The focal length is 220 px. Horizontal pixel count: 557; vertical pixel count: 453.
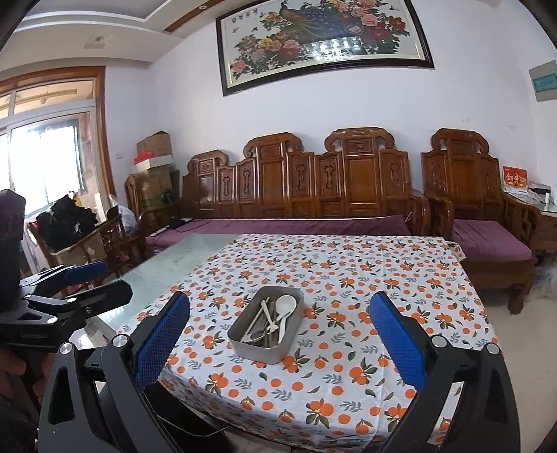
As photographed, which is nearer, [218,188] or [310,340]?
[310,340]

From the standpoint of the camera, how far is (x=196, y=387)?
35.2 cm

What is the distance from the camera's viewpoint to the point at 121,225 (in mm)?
1297

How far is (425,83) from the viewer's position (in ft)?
3.714

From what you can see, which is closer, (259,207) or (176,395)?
(176,395)

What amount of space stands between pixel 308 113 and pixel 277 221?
0.899m

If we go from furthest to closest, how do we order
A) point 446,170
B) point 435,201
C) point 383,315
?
point 446,170 > point 435,201 > point 383,315

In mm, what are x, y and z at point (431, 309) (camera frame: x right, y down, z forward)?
(391, 208, 442)

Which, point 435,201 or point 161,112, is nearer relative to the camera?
point 435,201

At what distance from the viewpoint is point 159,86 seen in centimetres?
206.5

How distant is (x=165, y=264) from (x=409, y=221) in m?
1.404

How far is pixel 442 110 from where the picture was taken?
114.6 centimetres

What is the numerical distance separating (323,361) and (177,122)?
256.5 cm

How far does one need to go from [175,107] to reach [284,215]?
69.76 inches

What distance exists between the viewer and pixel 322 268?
0.740 metres

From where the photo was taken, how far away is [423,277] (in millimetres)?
569

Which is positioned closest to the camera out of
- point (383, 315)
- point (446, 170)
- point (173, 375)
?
point (383, 315)

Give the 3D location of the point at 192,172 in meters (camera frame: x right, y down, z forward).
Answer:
(-0.894, -0.566, 2.154)

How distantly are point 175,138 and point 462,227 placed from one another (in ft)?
9.088

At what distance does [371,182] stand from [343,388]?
4.678 ft

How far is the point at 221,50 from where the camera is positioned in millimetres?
1614

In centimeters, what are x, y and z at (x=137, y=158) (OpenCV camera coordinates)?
(-152.2, -74.9, 197.2)

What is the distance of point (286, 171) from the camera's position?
5.704ft
